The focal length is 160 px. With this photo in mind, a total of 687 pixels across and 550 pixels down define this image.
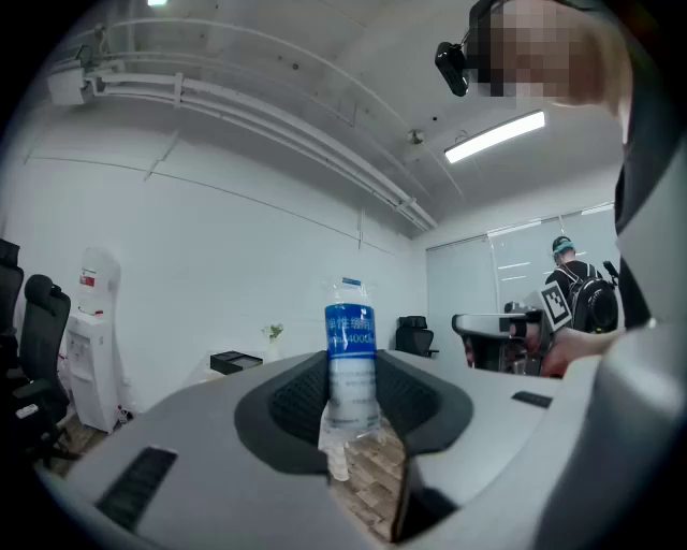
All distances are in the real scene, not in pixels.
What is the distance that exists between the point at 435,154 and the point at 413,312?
2690mm

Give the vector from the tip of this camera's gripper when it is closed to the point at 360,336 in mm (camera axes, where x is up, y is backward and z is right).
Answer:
(11, 5, 2)

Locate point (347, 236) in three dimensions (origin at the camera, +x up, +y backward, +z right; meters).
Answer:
(0.484, -2.059, 0.023)

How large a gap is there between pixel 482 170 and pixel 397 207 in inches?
70.19

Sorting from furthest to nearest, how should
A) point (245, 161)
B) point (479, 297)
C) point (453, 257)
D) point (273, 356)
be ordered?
point (453, 257) > point (479, 297) > point (245, 161) > point (273, 356)

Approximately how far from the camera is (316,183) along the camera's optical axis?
189.5 centimetres

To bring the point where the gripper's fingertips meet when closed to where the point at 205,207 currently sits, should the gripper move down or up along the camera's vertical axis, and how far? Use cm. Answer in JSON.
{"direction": "up", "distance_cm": 64.3}

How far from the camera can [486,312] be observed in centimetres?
179.9

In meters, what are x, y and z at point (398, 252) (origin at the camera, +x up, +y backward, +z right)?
(0.367, -2.704, 0.920)

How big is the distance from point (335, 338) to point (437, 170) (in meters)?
3.44

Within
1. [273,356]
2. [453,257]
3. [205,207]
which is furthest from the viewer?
[453,257]

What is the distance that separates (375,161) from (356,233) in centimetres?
146.7

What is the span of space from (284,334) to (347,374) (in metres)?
1.52

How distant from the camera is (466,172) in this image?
2.24m

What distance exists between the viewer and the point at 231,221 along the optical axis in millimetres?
1254

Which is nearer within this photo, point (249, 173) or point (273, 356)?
point (273, 356)

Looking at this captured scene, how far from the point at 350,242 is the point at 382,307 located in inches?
40.71

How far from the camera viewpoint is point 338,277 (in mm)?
1888

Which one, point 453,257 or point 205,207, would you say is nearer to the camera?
point 205,207

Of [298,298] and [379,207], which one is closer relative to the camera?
[298,298]

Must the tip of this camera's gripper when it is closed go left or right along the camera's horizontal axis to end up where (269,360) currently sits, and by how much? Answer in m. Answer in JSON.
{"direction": "left", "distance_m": 0.519}

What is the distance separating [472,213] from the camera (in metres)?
2.16

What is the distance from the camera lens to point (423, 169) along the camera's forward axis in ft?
8.11

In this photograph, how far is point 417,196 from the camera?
3.04 meters

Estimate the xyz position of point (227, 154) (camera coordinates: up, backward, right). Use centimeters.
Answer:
(126.1, -123.8, -124.2)

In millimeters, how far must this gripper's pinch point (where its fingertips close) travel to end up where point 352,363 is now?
12

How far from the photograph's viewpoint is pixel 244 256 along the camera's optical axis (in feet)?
4.27
